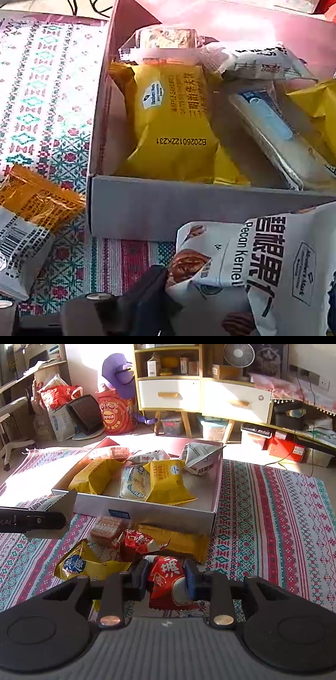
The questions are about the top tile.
Depth check: which is nearer the camera, the white pecan kernel packet at 253,286 or point 105,30?
=> white pecan kernel packet at 253,286
Depth check: which is nearer the camera, point 259,167 or point 330,33?
=> point 259,167
Depth check: which is nearer the camera, point 166,326 or point 310,95?
=> point 166,326
Find the distance between point 289,183 and the camera. [cm] A rough figure will do.
=> 25
